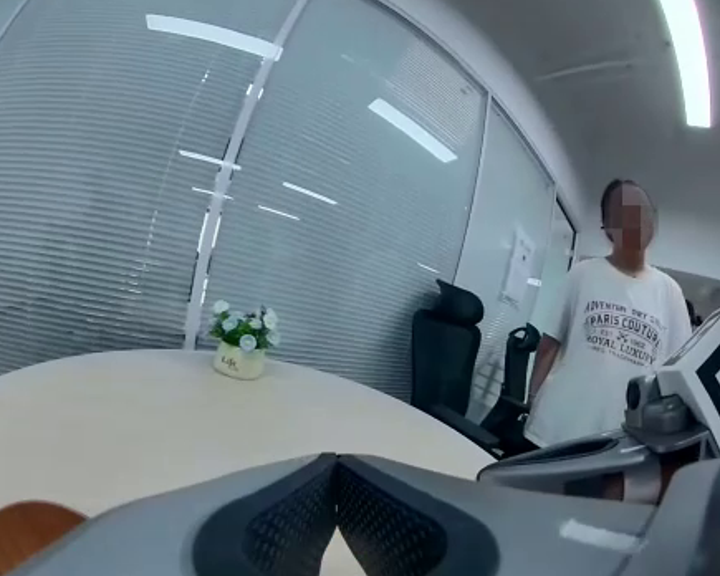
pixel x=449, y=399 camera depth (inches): 41.8
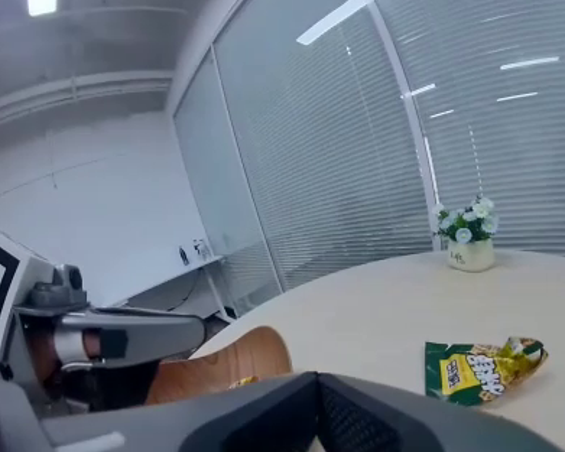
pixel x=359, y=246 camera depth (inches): 37.4
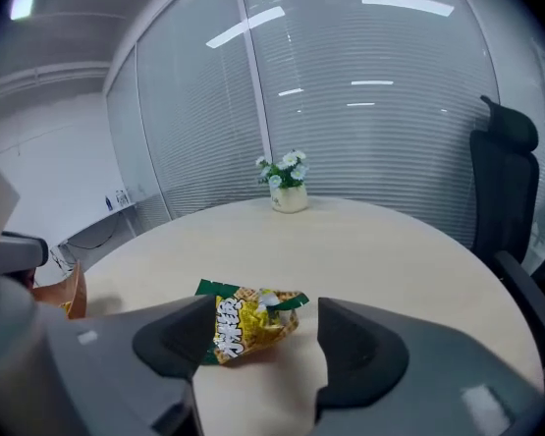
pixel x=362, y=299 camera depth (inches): 6.0
